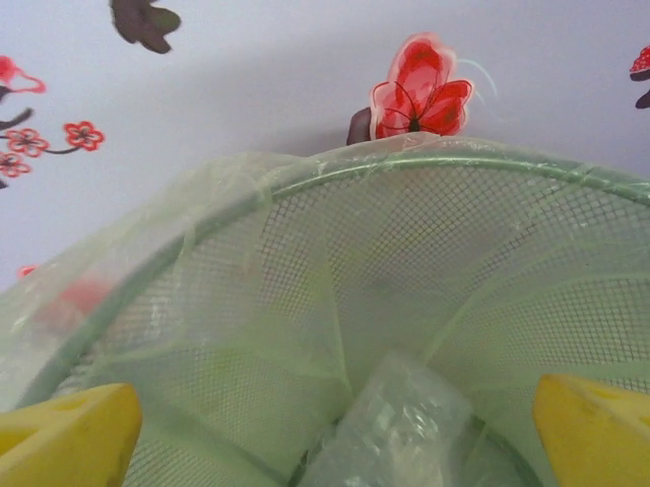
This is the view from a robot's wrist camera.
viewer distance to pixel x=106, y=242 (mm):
139
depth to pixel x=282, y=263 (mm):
180
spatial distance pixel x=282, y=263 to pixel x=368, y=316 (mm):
78
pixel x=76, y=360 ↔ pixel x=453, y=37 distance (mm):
250
